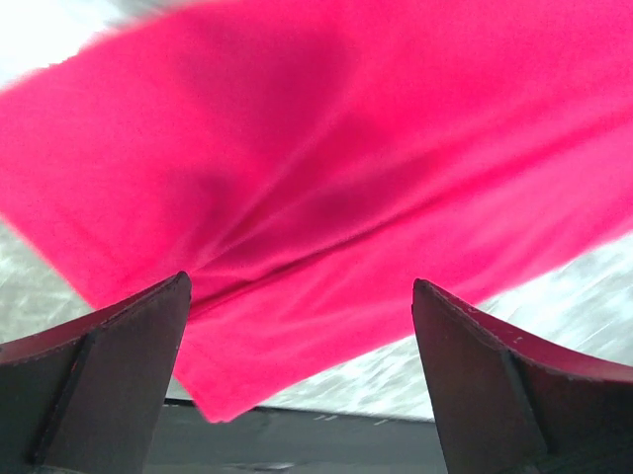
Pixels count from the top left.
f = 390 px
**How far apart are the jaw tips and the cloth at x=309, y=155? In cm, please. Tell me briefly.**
The fingertips are 6.2 cm from the cloth.

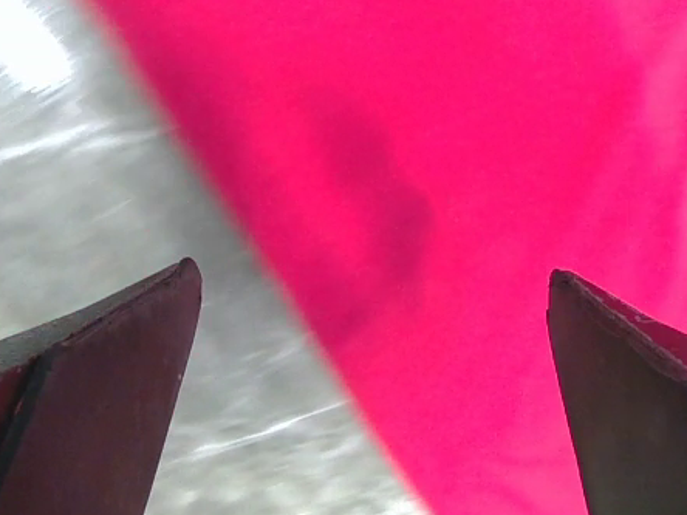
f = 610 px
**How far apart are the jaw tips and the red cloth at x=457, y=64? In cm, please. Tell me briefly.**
The fingertips are 8.9 cm from the red cloth.

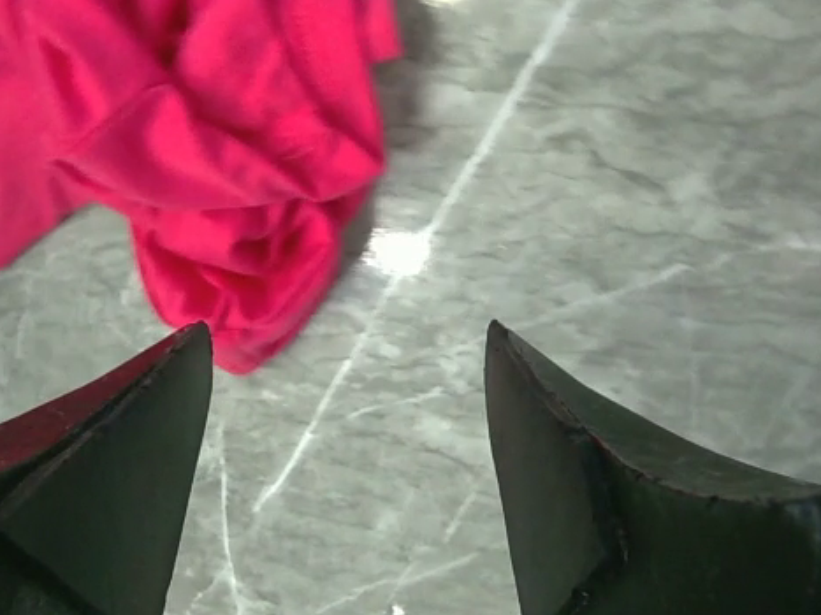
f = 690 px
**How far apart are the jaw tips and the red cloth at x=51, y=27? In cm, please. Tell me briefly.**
The fingertips are 14.6 cm from the red cloth.

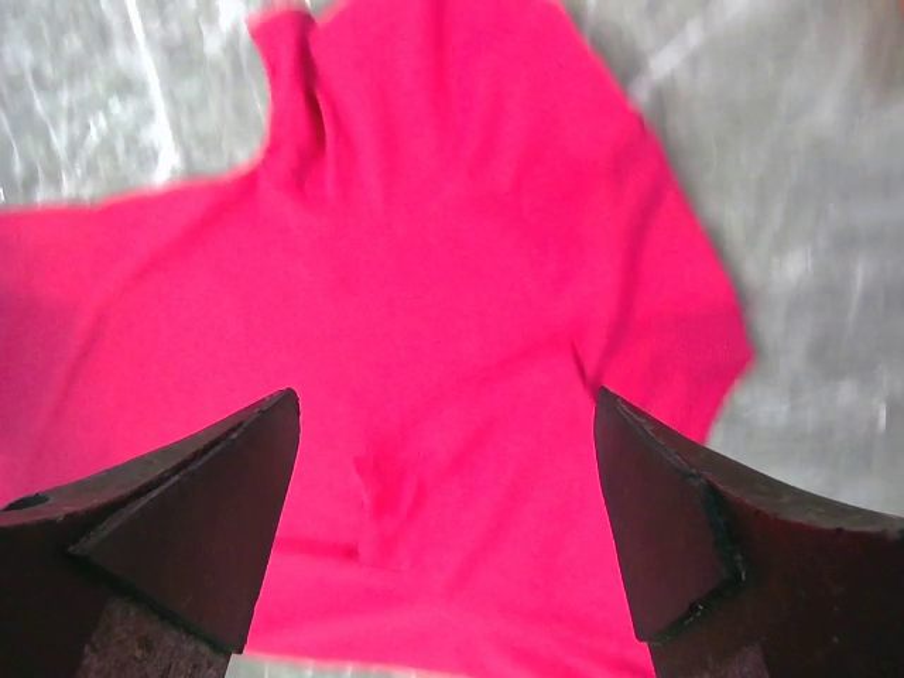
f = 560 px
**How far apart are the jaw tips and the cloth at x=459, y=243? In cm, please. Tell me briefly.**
The fingertips are 15.4 cm from the cloth.

